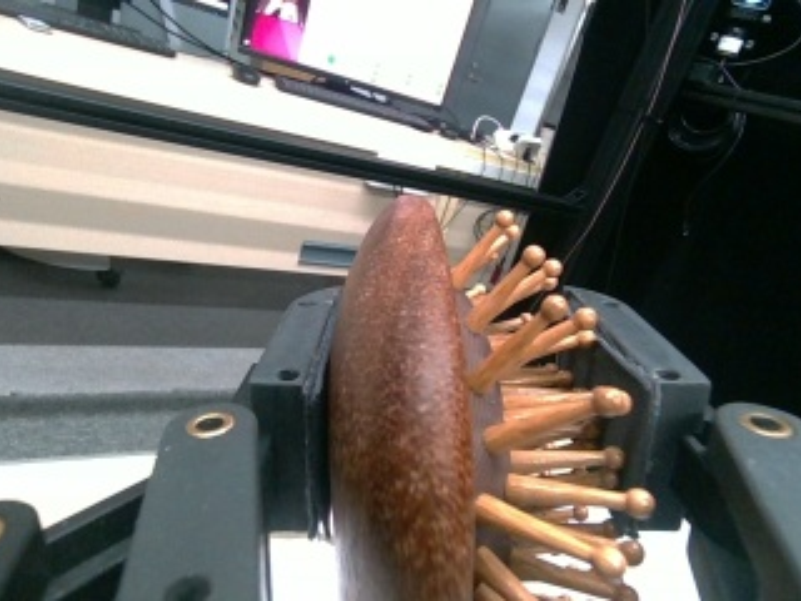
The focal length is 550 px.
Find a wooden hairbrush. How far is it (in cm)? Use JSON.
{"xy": [454, 494], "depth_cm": 6.5}
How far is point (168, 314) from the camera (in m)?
1.638
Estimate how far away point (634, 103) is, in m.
1.180
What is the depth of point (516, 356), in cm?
8.9
